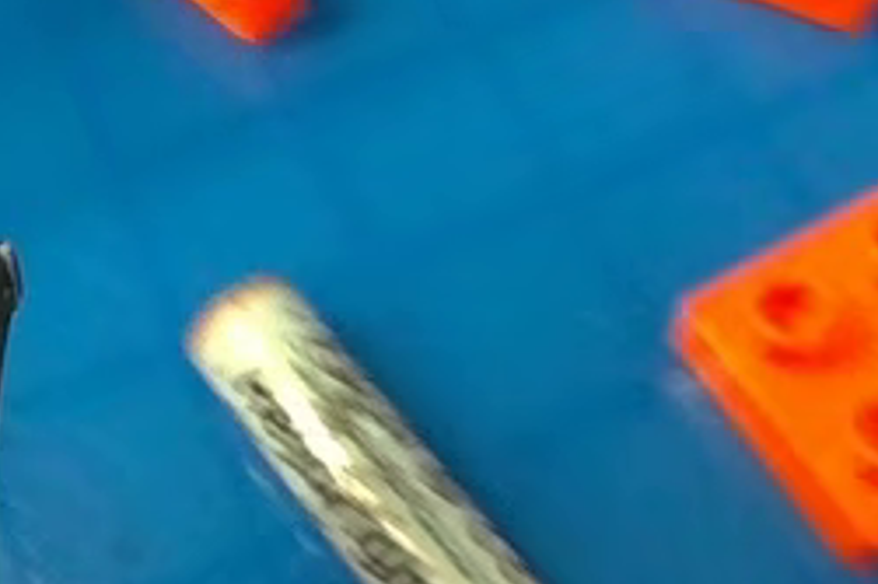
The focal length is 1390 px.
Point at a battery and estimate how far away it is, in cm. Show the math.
Pixel: (435, 564)
Opposite edges: (320, 524), (421, 443)
Apparent size = √((421 - 320)² + (524 - 443)²) = 129 px
True size ≈ 1.3 cm
Distance = focal length × true size / apparent size = 1390 × 1.3 / 129 = 14.0 cm
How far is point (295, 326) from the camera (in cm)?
15.2
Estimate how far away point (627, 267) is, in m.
0.16
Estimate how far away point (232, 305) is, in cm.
15.4
